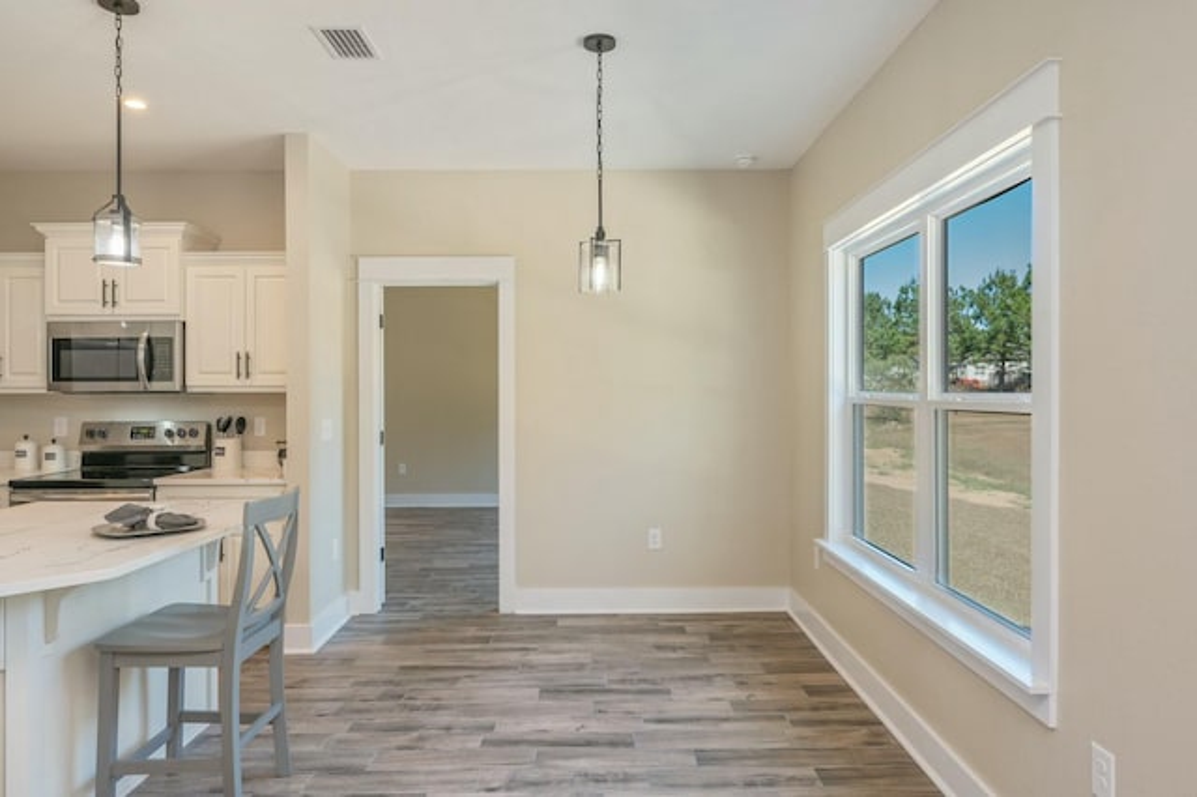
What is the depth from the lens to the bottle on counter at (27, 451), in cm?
435.5
